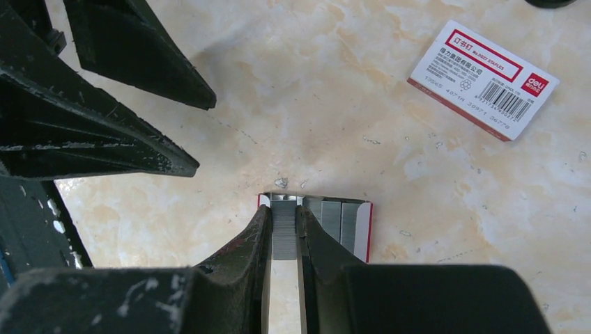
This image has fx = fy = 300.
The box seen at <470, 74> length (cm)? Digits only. 6.7
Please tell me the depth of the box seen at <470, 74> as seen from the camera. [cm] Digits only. 16.9
